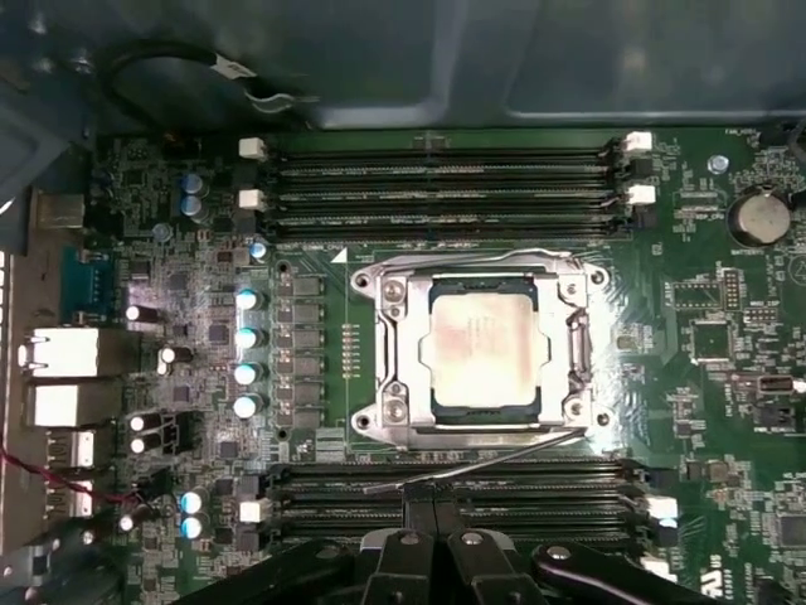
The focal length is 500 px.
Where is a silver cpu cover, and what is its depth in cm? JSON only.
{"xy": [482, 340], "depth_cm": 19.1}
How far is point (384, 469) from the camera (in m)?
0.191
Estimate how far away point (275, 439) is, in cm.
19.6
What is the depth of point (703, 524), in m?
0.193
